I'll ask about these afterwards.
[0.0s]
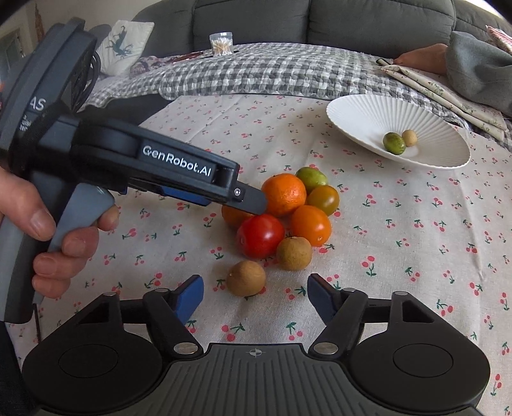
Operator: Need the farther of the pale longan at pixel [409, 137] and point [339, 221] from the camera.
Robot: the pale longan at pixel [409, 137]
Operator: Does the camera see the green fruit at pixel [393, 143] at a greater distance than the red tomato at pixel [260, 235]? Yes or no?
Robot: yes
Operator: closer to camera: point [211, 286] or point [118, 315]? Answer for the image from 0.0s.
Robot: point [118, 315]
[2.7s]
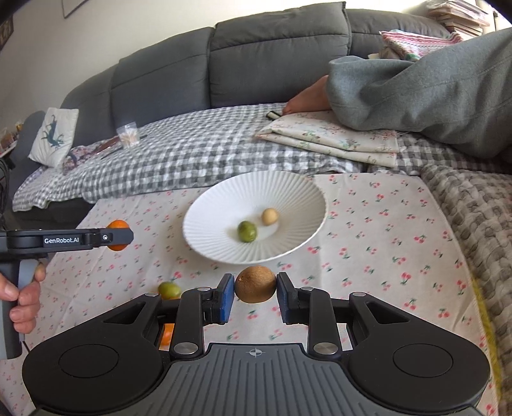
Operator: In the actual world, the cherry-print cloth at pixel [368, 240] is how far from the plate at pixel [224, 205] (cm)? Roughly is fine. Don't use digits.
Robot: twenty-four centimetres
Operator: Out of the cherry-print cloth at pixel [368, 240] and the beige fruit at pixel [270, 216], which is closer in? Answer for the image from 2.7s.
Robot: the cherry-print cloth
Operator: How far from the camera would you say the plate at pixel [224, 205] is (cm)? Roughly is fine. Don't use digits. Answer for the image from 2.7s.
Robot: forty-one centimetres
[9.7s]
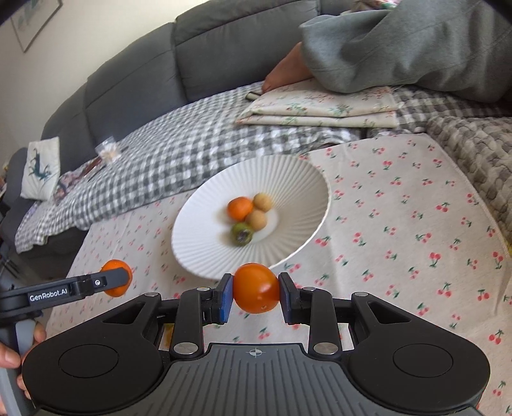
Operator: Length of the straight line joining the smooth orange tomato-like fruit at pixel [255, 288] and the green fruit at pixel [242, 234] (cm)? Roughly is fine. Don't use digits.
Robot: seventeen centimetres
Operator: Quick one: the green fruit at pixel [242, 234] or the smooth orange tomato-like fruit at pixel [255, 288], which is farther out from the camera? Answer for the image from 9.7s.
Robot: the green fruit
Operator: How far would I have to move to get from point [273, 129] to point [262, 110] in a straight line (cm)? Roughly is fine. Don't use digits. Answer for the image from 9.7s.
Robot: four centimetres
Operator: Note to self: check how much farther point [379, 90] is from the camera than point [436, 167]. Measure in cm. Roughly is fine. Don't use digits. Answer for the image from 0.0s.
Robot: eighteen centimetres
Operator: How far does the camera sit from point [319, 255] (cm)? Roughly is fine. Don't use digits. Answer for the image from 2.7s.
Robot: thirty-two centimetres
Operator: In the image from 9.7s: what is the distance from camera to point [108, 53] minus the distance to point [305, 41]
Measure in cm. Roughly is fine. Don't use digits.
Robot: fifty-three centimetres
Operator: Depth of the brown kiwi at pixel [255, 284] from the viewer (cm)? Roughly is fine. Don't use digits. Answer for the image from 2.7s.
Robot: thirteen centimetres
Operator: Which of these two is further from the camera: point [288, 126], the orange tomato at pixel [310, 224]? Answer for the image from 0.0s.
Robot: point [288, 126]
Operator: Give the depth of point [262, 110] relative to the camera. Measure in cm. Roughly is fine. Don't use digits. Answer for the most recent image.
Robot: forty-two centimetres
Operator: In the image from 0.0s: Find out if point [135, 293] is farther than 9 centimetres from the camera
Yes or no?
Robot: yes
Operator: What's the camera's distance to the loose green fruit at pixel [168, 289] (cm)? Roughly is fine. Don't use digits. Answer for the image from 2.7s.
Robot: twenty-nine centimetres
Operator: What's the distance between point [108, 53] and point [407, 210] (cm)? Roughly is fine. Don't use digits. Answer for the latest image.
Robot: one hundred fifty-two centimetres
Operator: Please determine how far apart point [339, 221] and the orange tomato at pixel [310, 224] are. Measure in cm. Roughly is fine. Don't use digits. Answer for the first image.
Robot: four centimetres
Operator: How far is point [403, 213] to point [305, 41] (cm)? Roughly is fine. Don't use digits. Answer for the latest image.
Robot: thirty-eight centimetres
